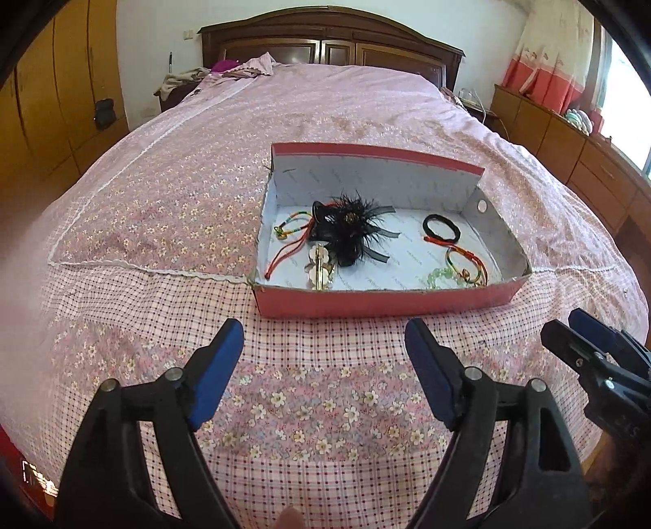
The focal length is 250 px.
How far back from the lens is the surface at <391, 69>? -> Depth: 1.378 meters.
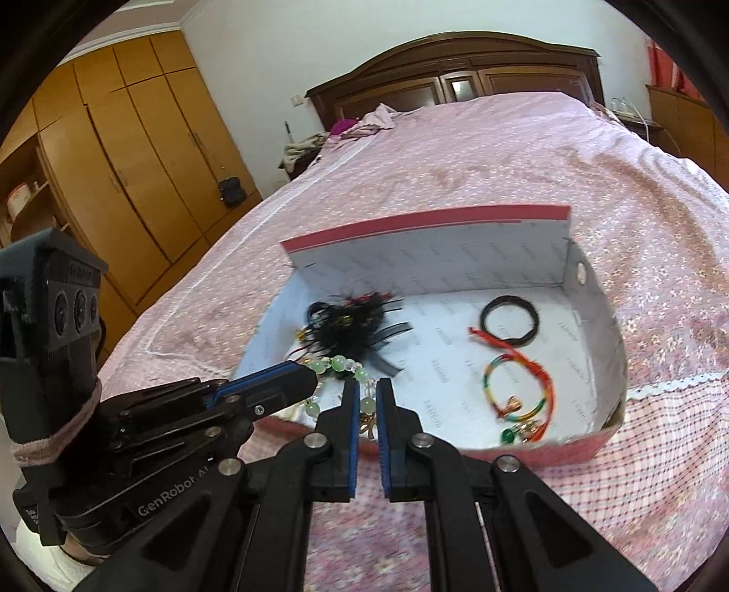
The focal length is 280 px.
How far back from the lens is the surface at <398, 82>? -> Depth: 1.301 meters.
